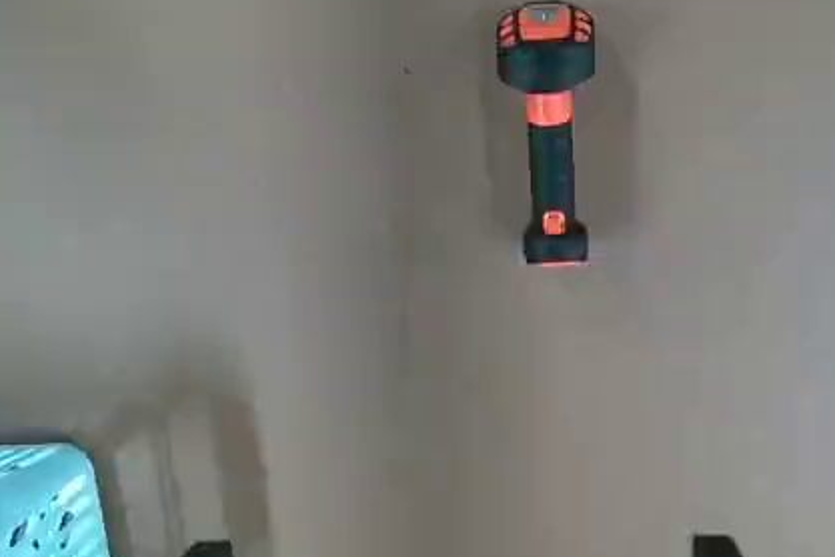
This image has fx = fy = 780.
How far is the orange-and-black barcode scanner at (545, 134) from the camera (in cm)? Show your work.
True size ≈ 19.1 cm
Edge pixels: (545, 1), (545, 263)
Size in pixels = 263 − 1 = 262 px
Distance = focal length × true size / size in pixels = 780 × 19.1 / 262 = 56.9 cm
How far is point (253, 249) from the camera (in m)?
0.64
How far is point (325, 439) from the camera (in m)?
0.67
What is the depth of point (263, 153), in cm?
62.7
